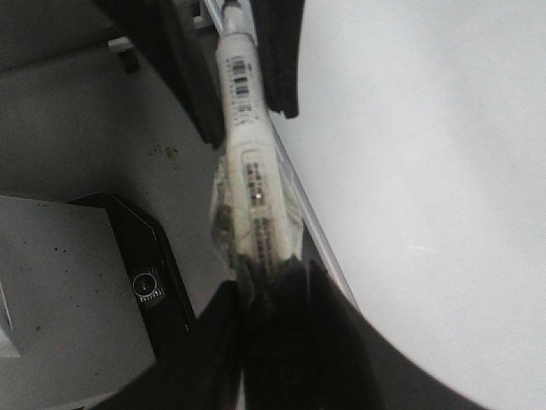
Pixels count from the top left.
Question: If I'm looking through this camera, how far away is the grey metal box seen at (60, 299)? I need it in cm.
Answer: about 63.1 cm

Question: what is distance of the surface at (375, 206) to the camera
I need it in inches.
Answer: about 15.8 in

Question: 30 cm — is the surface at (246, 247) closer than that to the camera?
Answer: yes

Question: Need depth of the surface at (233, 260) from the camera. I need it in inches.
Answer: about 4.7 in

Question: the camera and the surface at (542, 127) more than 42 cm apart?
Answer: no

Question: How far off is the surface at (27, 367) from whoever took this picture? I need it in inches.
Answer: about 20.2 in

